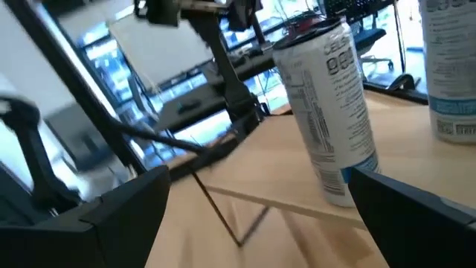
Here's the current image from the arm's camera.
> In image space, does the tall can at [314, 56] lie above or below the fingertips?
above
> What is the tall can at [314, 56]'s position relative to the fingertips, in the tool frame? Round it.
4 centimeters right, then 5 centimeters up, then 7 centimeters forward
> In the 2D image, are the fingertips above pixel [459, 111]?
no
